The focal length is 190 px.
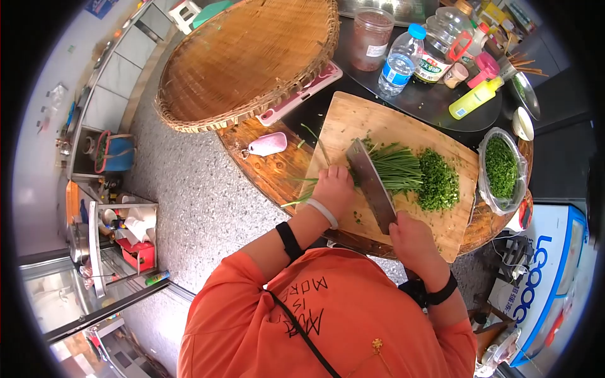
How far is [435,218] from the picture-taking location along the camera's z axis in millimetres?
392

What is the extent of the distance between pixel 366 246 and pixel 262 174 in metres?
0.30

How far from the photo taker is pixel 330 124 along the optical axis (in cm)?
41.0

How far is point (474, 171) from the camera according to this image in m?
0.38

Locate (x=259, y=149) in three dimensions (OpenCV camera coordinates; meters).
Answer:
(-0.114, -0.121, 0.435)

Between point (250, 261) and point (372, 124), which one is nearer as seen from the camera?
point (250, 261)

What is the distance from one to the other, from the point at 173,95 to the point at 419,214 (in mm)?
762

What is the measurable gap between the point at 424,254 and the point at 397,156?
22.0 cm

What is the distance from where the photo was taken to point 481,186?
1.186ft

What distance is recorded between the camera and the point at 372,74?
41.4 cm

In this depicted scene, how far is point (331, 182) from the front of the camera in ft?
1.13

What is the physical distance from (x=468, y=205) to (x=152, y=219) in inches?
78.96

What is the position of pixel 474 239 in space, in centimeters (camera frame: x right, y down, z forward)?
(49.4, 11.6, 40.5)

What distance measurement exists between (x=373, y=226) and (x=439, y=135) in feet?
0.92

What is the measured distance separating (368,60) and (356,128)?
19.3cm

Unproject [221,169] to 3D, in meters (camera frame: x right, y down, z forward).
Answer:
(-0.636, -0.231, 1.315)

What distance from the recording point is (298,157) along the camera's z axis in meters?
0.44

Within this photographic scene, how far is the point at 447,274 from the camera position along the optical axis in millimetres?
224

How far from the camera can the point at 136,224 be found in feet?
3.63

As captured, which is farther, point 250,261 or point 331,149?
point 331,149
